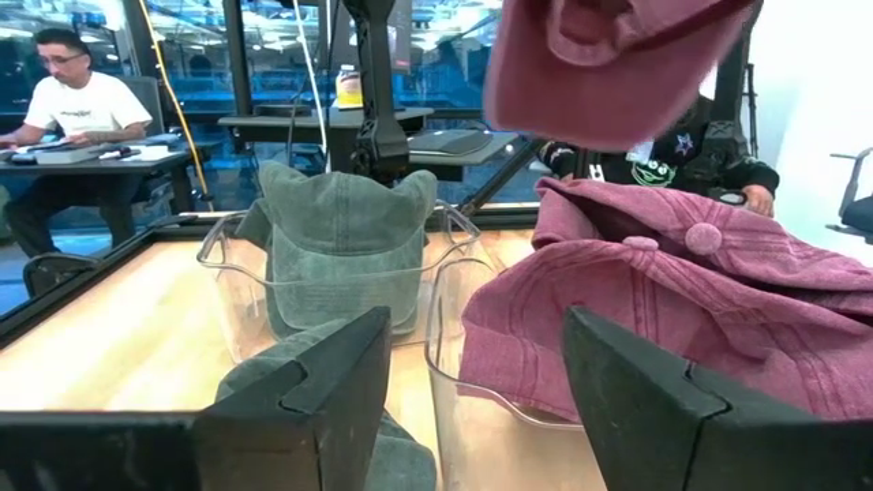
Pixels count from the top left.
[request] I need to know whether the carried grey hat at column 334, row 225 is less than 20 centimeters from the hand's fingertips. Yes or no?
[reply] no
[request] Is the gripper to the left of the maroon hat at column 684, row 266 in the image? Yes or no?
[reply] yes
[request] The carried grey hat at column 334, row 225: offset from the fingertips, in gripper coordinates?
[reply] left by 11.2 centimeters, down by 6.7 centimeters, forward by 31.0 centimeters
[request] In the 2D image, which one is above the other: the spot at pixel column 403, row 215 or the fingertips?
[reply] the spot at pixel column 403, row 215
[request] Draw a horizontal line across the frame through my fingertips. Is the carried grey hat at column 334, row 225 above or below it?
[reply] above
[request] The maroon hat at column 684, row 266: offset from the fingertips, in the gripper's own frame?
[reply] right by 11.7 centimeters, down by 3.1 centimeters, forward by 11.7 centimeters
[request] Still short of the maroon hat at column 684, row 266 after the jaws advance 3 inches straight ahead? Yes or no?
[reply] yes
